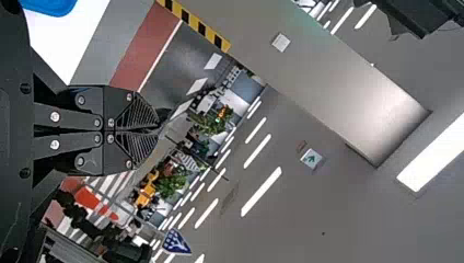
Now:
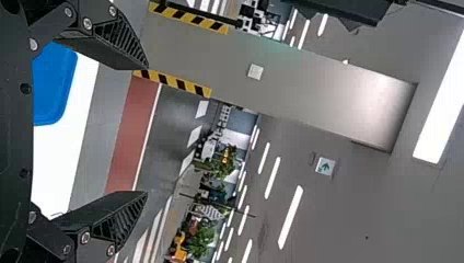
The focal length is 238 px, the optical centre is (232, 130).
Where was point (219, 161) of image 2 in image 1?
[212, 118]
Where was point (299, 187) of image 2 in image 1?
[279, 169]
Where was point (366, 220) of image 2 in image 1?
[328, 218]
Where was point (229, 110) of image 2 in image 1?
[238, 72]
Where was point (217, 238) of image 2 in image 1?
[186, 187]
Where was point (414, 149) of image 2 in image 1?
[400, 172]
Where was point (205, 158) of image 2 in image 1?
[200, 111]
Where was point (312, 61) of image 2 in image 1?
[341, 52]
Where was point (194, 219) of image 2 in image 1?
[171, 163]
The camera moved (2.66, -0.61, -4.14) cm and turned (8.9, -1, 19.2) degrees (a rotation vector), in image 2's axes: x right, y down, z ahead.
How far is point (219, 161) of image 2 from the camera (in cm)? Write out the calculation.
Match in image 1: (212, 118)
Lens distortion: small
Without the rotation = (212, 118) rotated by (-8.9, 1, -19.2) degrees = (219, 161)
Parallax in x = 219 − 219 = 0 px, too small to triangulate
Estimated depth ≈ 959.5 cm
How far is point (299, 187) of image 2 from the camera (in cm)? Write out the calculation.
Match in image 1: (279, 169)
Lens distortion: small
Without the rotation = (279, 169) rotated by (-8.9, 1, -19.2) degrees = (302, 188)
Parallax in x = 302 − 299 = 3 px, too small to triangulate
Estimated depth ≈ 450.3 cm
